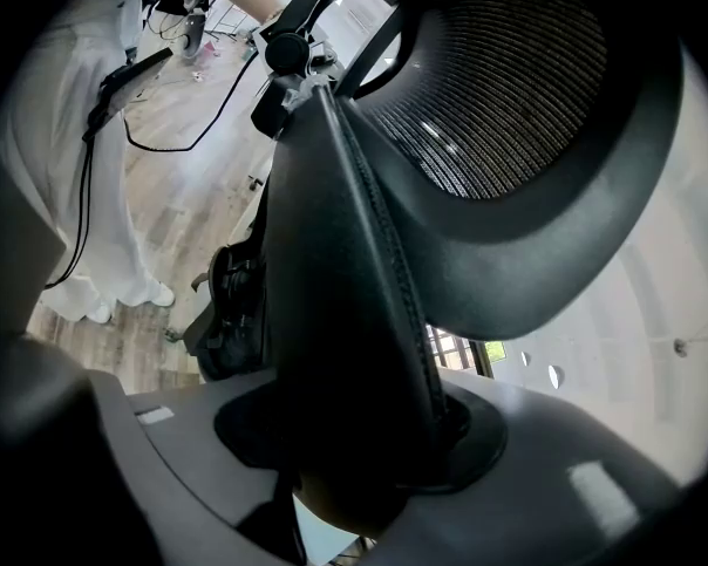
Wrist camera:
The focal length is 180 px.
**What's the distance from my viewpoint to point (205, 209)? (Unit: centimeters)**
Roughly 89.7 cm.

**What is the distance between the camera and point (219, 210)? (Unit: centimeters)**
It's roughly 98.0 cm from the lens.

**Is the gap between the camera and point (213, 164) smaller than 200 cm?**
yes

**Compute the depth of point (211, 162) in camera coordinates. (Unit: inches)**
38.9 in or so.

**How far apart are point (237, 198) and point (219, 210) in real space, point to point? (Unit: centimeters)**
Roughly 20.7 cm in a straight line.

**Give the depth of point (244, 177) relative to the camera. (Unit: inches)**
Roughly 48.3 in from the viewpoint.

